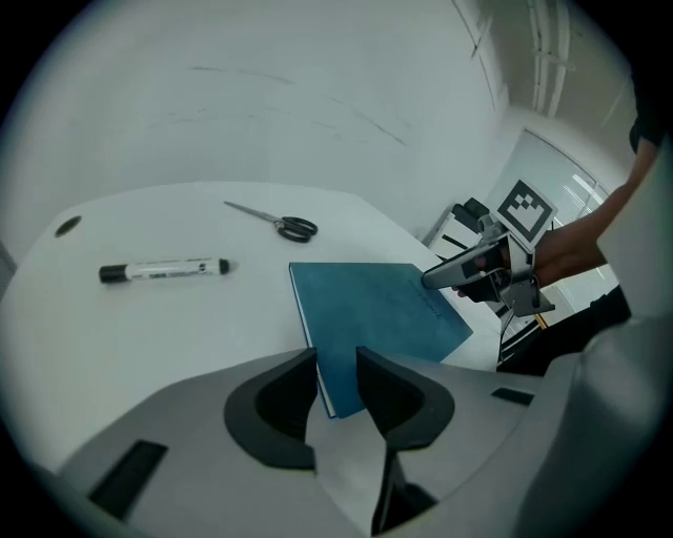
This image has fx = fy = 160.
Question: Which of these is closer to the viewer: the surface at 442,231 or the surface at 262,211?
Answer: The surface at 262,211 is closest.

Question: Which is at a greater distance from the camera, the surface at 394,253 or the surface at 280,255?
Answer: I'd go with the surface at 394,253.

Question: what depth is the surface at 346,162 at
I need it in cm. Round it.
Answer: 65 cm or so.

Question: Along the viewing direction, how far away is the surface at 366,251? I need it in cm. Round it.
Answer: Roughly 27 cm.

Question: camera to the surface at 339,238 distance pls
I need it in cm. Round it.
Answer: About 27 cm from the camera.

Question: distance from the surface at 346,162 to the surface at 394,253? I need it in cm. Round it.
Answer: Somewhere around 59 cm.

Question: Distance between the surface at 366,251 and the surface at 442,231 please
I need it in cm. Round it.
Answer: About 77 cm, straight-line.

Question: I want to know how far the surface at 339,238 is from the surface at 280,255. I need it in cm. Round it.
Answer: I'd say 12 cm.

